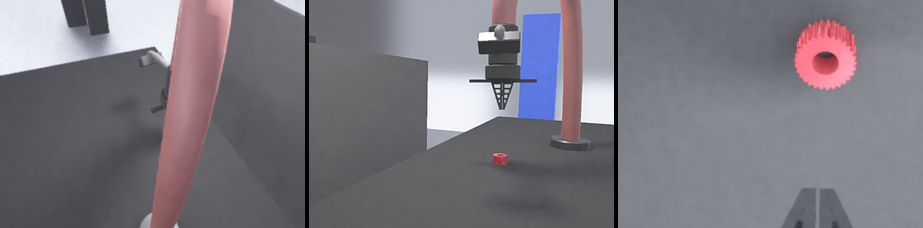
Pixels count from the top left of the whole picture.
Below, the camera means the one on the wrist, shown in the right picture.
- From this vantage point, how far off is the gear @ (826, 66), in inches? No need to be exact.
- 8 in or so.
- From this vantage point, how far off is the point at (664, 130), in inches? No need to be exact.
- 10 in or so.
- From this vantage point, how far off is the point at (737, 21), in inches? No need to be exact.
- 8 in or so.
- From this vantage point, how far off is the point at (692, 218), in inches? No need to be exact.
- 12 in or so.
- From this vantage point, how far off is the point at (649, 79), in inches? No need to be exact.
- 9 in or so.
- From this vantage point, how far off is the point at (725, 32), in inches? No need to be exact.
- 9 in or so.
